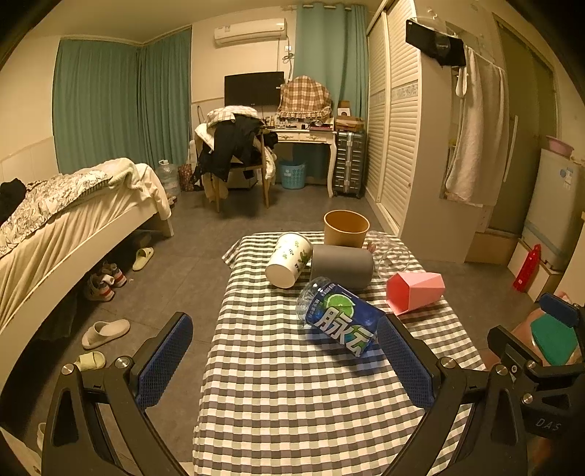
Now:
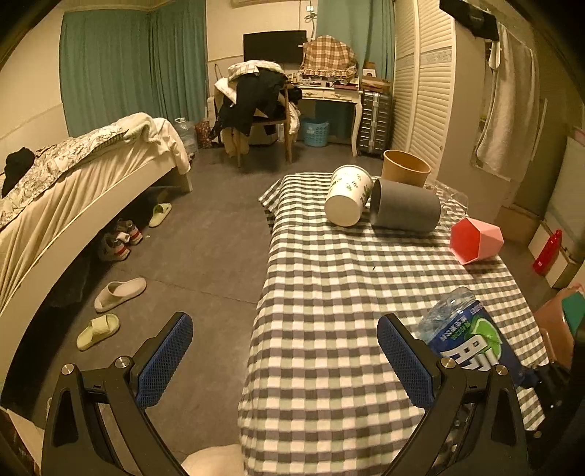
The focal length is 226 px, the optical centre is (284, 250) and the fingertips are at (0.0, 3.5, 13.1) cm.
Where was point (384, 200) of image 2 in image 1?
[314, 267]
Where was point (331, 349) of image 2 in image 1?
[256, 391]
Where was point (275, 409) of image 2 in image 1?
[210, 446]
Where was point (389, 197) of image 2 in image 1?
[320, 263]
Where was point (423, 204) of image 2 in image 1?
[353, 266]
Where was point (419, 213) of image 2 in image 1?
[350, 274]
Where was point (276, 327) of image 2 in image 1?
[217, 372]
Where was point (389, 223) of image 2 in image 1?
[326, 283]
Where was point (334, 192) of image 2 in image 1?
[272, 260]
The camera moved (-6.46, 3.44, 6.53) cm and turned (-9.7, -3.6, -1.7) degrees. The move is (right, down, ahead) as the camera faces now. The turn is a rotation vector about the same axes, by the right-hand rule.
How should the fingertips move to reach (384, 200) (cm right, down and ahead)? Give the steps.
In image 1: (314, 267)
Lens distortion: too large to triangulate
Estimated depth ≈ 27.7 cm
Right of the camera ≈ 13.5 cm
Down from the camera ≈ -6.7 cm
Offset = (right, down, depth) - fingertips = (13.5, -6.7, 27.7) - (0.0, 3.5, 13.1) = (13.5, -10.2, 14.6) cm
Between the fingers? no
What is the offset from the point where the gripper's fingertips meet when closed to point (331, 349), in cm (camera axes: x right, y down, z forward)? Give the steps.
In image 1: (256, 391)
Lens distortion: too large to triangulate
Estimated depth ≈ 18.7 cm
Right of the camera ≈ 4.3 cm
Down from the camera ≈ 8.9 cm
Offset = (right, down, depth) - fingertips = (4.3, 8.9, 18.7) - (0.0, 3.5, 13.1) = (4.3, 5.4, 5.6) cm
Between the fingers? no
